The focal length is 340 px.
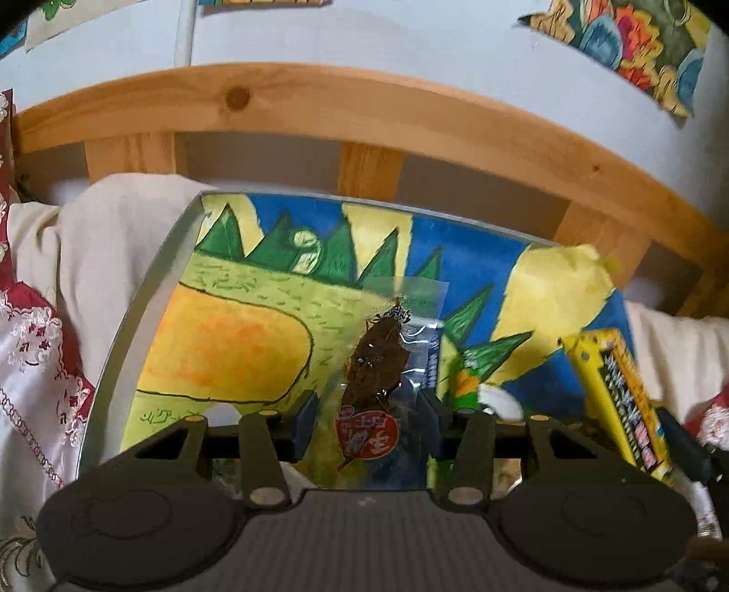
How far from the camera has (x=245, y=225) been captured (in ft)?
0.819

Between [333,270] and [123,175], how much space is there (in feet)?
0.680

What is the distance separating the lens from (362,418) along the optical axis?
145 mm

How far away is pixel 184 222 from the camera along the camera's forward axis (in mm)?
229

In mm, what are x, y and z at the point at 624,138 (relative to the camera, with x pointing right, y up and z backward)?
(268, 185, -238)

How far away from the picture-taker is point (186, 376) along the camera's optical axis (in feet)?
0.642

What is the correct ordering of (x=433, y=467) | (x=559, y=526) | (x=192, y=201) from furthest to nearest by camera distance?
(x=192, y=201) > (x=433, y=467) > (x=559, y=526)

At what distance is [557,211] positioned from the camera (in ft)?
0.812

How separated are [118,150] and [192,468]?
0.993 feet

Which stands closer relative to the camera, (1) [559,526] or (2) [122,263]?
(1) [559,526]

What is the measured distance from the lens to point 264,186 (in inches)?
10.03

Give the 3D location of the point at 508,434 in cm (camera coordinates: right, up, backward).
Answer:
(4.2, -3.5, -9.0)

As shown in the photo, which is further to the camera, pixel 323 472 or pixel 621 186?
pixel 621 186

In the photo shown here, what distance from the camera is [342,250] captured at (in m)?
0.250

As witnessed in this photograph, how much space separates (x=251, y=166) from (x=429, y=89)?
0.150m

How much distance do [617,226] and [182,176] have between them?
385mm

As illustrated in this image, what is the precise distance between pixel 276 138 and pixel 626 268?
0.343 metres

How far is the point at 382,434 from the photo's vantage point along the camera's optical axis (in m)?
0.142

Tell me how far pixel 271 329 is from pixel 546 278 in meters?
0.218

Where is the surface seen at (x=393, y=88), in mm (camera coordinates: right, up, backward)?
(18, 154, -191)

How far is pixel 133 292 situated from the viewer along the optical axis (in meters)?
0.201

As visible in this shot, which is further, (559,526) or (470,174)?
(470,174)

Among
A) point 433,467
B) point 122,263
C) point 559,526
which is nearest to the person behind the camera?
point 559,526
